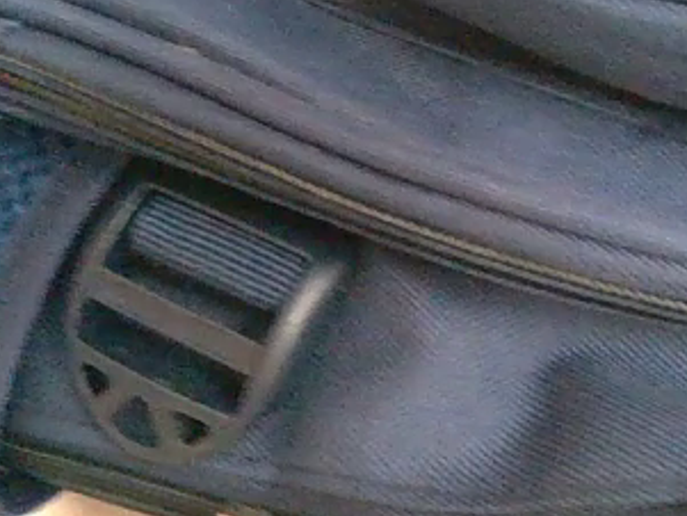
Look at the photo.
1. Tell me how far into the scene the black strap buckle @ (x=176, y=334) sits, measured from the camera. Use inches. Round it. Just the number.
4
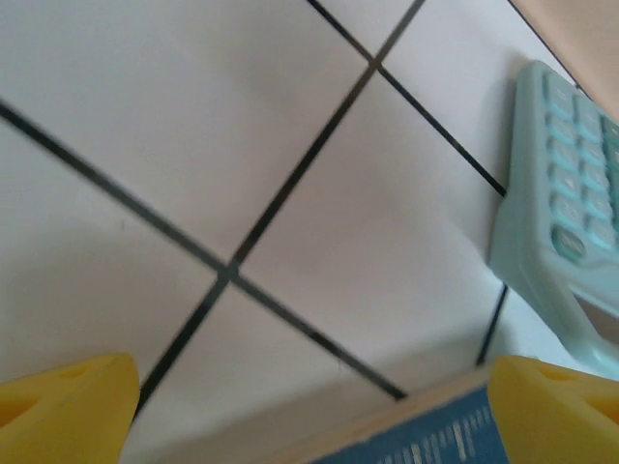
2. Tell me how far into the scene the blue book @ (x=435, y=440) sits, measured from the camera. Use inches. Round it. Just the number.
5
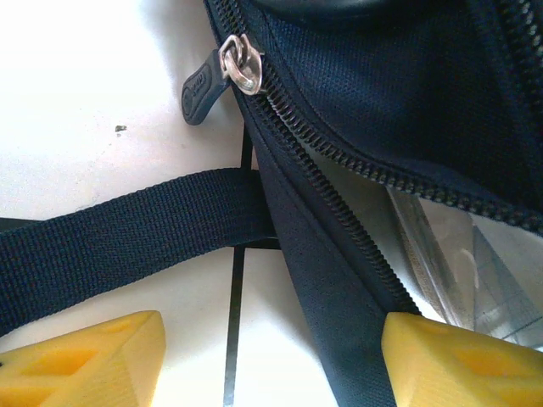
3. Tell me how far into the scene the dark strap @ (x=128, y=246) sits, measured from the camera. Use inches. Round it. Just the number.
4
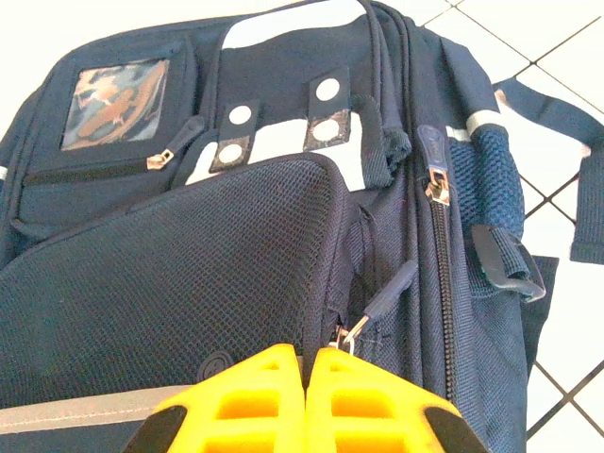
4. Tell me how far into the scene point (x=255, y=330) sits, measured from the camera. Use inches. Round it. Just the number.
5
